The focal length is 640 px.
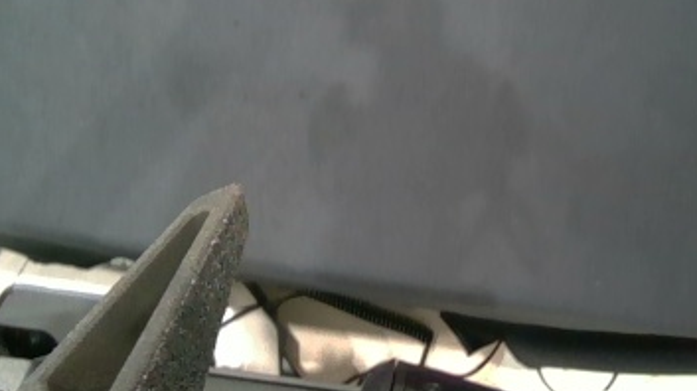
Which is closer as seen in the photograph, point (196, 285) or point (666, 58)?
point (196, 285)

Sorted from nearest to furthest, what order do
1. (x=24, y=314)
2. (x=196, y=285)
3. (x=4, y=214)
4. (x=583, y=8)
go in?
(x=196, y=285) → (x=4, y=214) → (x=583, y=8) → (x=24, y=314)

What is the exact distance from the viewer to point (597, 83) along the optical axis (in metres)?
0.402

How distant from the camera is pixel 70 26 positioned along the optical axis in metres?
0.400

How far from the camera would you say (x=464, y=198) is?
1.280 ft

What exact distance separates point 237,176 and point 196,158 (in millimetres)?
26

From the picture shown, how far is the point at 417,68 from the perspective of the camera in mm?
401

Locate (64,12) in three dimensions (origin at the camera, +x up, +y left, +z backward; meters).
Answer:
(0.105, 0.162, -0.401)

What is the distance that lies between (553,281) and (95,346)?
13.29 inches

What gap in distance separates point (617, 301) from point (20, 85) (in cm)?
37.6

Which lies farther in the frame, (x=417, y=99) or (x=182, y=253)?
(x=417, y=99)

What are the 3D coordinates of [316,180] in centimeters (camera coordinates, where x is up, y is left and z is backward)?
(0.8, 1.7, -39.0)

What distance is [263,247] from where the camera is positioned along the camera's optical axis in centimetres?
38.4

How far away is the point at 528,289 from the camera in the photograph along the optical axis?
38.4 centimetres

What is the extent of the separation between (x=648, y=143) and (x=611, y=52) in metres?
0.064

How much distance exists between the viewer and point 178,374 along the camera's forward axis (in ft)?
0.315

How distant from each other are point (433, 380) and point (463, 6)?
24.9cm

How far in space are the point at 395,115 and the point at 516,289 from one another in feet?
0.427

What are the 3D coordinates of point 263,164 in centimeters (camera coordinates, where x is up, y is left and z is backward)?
(1.8, 4.9, -39.0)

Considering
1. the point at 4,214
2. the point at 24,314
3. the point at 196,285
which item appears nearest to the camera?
the point at 196,285

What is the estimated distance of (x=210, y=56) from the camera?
15.71 inches

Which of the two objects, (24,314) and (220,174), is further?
(24,314)

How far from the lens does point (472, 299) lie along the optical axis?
1.269 ft
